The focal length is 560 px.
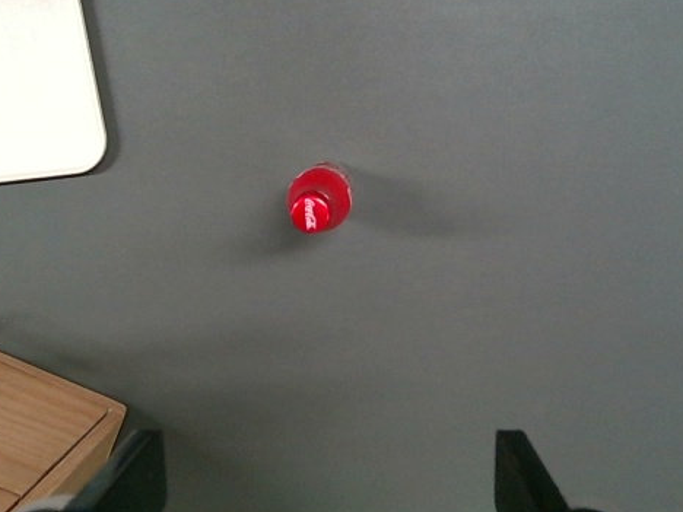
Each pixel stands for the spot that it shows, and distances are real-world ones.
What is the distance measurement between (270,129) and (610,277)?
38.2 centimetres

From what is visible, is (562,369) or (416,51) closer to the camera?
(416,51)

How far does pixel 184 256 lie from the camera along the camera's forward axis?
58.9 centimetres

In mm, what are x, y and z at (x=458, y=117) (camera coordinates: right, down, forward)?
(116, -137, 548)

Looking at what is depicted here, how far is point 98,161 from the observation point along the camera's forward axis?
0.570 metres

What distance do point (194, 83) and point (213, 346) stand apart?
0.272 meters

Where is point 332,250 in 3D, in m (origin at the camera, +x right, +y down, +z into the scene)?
(-0.010, -0.006, 0.582)

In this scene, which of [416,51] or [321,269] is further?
[321,269]

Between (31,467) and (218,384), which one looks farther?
(218,384)

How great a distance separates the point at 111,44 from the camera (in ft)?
1.790

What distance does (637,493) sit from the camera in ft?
2.073

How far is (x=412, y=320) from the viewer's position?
595mm

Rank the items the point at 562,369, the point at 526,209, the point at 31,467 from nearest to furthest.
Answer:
the point at 31,467 < the point at 526,209 < the point at 562,369

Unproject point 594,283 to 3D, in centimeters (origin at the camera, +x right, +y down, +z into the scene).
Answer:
(26.5, 2.9, 58.0)

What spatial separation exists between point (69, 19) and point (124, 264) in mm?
245

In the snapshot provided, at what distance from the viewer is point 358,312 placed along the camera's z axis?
1.953 ft

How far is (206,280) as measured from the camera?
594mm

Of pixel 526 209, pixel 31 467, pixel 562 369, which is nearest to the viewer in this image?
pixel 31 467

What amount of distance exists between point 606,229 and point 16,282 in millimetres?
618

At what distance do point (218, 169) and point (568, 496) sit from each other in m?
0.532

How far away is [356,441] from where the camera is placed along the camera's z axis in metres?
0.628

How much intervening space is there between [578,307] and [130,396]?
1.620ft

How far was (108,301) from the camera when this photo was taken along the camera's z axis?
23.70 inches
